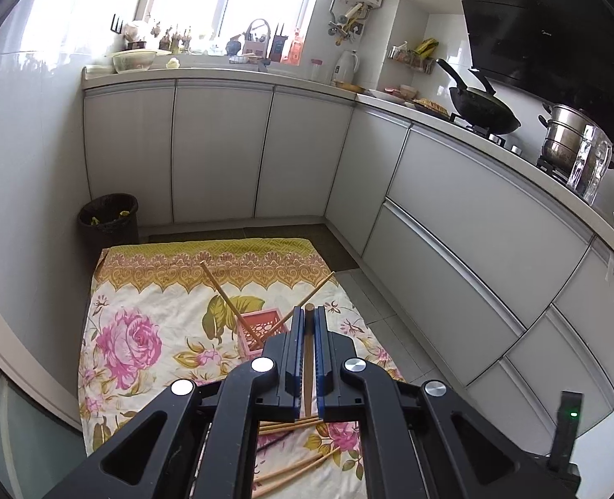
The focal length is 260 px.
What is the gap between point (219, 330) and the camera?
0.48m

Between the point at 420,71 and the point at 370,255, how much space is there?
120.3 cm

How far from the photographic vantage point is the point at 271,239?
744 millimetres

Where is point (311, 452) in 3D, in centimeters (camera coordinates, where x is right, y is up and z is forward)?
(0.5, -32.3, 31.6)

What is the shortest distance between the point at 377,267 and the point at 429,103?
90.1cm

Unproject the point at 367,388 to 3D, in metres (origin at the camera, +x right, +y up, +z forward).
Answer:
(0.018, -0.043, 0.069)

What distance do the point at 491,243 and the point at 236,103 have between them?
40.67 inches

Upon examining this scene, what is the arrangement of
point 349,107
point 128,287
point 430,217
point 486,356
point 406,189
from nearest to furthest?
point 128,287, point 486,356, point 430,217, point 406,189, point 349,107

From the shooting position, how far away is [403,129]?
0.86 metres

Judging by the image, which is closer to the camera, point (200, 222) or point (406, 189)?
point (406, 189)

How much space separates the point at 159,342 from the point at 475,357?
87.8 centimetres

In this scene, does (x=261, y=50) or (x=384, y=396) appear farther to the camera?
(x=261, y=50)

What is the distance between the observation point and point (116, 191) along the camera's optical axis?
2.842 feet

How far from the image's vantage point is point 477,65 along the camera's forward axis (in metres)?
0.83

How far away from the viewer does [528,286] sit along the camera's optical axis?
1.634 feet

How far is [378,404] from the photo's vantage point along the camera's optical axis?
0.06 meters

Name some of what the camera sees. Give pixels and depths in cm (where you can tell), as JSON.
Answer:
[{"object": "pale wooden chopstick", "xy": [309, 354]}, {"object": "pink holder", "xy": [258, 327], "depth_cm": 41.6}]

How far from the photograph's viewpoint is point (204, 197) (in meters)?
1.09
